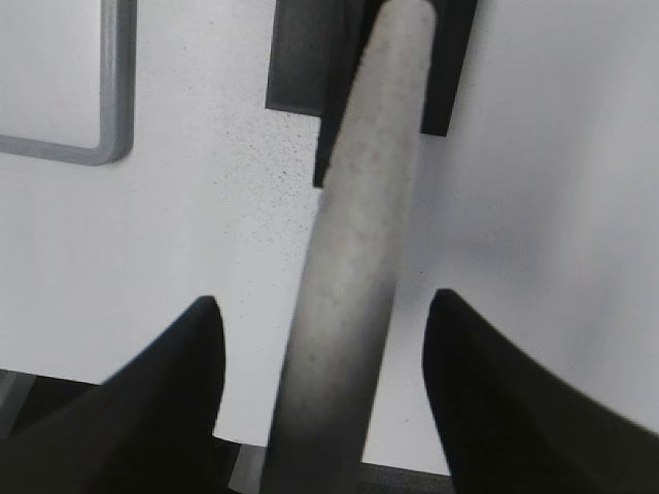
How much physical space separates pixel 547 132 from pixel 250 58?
0.128 meters

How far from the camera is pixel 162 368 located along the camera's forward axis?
8.5cm

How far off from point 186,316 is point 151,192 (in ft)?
0.468

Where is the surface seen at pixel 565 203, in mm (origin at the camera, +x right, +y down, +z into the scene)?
(104, -11, 225)

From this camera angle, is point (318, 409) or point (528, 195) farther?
point (528, 195)

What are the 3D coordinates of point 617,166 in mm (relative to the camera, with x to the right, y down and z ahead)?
(122, -27, 218)

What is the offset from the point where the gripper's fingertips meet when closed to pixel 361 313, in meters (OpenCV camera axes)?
(0.006, -0.011, -0.035)

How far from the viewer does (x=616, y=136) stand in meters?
0.214

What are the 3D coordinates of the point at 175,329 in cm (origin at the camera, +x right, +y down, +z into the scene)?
(-3.0, 2.0, 9.8)

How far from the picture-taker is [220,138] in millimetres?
222

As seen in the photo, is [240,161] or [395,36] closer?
[395,36]

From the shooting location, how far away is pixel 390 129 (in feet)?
0.268

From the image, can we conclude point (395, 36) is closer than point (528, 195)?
Yes

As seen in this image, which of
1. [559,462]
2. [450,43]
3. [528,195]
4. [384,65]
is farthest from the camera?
[528,195]

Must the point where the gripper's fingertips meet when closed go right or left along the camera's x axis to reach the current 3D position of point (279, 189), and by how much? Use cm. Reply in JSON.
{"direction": "left", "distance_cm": 2.3}

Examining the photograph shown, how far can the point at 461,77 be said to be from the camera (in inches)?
8.23

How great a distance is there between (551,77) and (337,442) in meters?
0.178

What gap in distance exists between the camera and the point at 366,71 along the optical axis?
8.4 cm

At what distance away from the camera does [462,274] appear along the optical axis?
0.785 feet

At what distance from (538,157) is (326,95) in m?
0.098

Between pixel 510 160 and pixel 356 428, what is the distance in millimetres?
161

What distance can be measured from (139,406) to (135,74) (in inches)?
6.93

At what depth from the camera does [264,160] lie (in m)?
0.225

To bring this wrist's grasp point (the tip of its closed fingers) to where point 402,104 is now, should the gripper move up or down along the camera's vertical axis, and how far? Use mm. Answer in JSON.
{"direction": "up", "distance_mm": 45}

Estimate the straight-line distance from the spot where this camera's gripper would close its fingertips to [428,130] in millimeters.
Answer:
122

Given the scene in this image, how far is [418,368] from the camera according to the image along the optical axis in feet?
0.849

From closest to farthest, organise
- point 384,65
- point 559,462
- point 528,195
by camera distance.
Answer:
point 559,462, point 384,65, point 528,195
